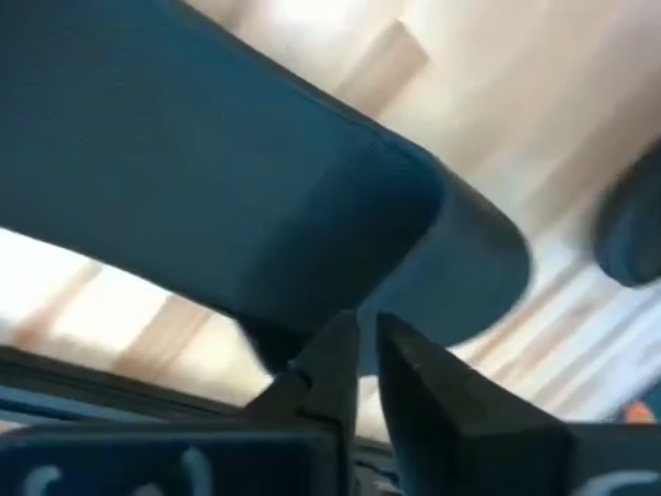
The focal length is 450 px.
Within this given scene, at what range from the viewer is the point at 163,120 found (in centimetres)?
17.6

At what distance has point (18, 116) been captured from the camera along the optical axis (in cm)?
15.9

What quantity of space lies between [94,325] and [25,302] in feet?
0.101

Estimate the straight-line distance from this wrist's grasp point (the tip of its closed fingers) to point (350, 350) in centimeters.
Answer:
2.8

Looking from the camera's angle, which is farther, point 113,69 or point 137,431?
point 113,69

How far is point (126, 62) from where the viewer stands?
0.162 metres

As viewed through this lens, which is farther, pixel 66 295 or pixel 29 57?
pixel 66 295

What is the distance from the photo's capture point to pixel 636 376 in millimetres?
449

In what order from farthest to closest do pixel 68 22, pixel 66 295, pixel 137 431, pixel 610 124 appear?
1. pixel 610 124
2. pixel 66 295
3. pixel 68 22
4. pixel 137 431

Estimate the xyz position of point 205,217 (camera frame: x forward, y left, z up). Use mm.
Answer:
(202, 57, 14)

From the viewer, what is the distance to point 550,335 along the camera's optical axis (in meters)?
0.357

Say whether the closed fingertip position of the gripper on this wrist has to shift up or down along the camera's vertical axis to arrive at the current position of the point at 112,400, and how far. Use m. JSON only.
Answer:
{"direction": "down", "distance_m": 0.057}

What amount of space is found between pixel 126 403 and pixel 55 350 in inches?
1.72

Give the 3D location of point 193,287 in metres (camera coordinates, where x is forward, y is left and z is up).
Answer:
(0.219, 0.067, -0.019)

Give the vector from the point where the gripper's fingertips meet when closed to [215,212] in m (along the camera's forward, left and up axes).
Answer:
(0.094, 0.062, 0.036)

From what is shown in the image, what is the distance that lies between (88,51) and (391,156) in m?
0.132

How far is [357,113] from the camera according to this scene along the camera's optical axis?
7.98 inches

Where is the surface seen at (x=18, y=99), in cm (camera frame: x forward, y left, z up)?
(15.6, 11.1, 5.2)

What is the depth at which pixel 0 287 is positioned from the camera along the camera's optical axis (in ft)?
0.618

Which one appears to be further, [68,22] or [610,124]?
[610,124]

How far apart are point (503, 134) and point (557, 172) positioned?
0.177 feet

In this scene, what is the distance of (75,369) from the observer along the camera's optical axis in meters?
0.218

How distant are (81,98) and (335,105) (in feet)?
0.326

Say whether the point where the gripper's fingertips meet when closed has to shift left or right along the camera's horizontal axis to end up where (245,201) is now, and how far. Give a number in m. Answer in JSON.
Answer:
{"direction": "left", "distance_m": 0.048}

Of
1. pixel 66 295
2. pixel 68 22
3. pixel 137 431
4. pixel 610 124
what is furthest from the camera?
pixel 610 124

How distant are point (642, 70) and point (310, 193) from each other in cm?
20.1

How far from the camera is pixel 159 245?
202 mm
